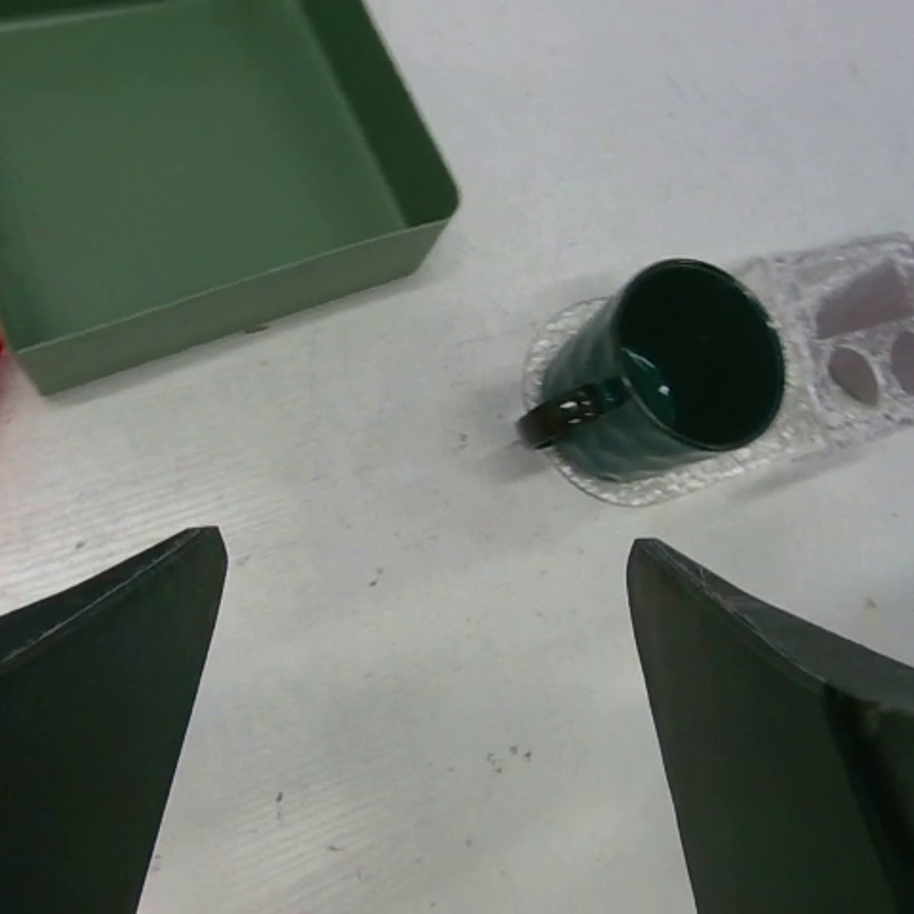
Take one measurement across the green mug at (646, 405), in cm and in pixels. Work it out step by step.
Actual size: about 11.1 cm
Endpoints: (583, 469), (755, 297)
Size in pixels = sqrt((755 - 583)^2 + (469 - 297)^2) = 243 px
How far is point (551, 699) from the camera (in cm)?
35.9
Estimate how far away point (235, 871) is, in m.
0.301
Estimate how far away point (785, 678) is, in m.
0.079
